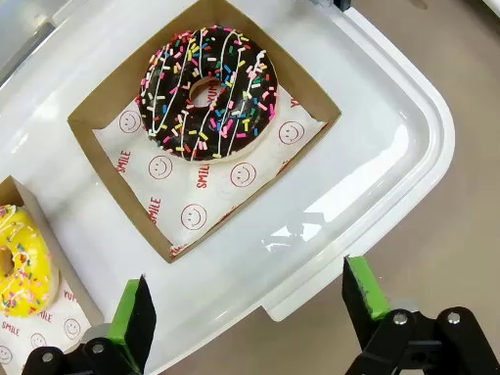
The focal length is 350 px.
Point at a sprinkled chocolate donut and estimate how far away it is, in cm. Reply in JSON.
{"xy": [189, 131], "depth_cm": 21.2}
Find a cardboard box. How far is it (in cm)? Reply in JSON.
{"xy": [117, 90], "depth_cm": 24.8}
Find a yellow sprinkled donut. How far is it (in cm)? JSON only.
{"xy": [16, 270], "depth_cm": 22.8}
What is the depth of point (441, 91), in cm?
23.1
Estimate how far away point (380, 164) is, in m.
0.23
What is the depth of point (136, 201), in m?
0.24
